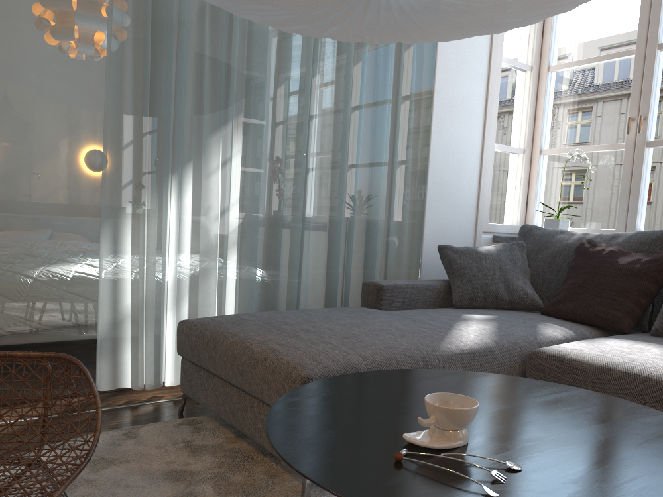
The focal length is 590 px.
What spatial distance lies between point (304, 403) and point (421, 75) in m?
2.60

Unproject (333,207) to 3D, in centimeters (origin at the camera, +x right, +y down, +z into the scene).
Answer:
(1, -21, 305)

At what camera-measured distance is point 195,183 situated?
2601 millimetres

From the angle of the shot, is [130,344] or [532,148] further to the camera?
[532,148]

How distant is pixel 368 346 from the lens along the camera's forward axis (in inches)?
74.7

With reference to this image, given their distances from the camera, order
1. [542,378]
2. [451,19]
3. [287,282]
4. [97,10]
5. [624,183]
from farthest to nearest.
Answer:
1. [624,183]
2. [287,282]
3. [97,10]
4. [542,378]
5. [451,19]

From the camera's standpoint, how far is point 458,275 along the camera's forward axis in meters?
3.00

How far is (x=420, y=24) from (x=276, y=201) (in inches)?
47.9

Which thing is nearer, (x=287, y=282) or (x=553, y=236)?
(x=287, y=282)

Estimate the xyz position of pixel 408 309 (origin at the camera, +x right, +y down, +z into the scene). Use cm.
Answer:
(39, 30, 291)

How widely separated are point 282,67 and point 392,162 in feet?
2.64

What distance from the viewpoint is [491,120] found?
3695mm

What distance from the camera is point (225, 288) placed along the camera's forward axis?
2.72 metres

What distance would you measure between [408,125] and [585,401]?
2.30 meters

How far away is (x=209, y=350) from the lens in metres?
2.10

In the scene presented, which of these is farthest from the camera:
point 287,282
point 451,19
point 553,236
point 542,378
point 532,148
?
point 532,148

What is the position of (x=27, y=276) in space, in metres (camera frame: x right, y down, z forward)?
(-1.15, 0.11, 2.23)

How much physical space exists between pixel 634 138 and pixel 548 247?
3.02ft

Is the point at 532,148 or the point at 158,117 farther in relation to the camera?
the point at 532,148

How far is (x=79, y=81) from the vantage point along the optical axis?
2304 mm

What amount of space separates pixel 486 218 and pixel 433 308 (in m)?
1.01

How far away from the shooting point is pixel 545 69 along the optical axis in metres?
3.90

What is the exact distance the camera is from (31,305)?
2240mm
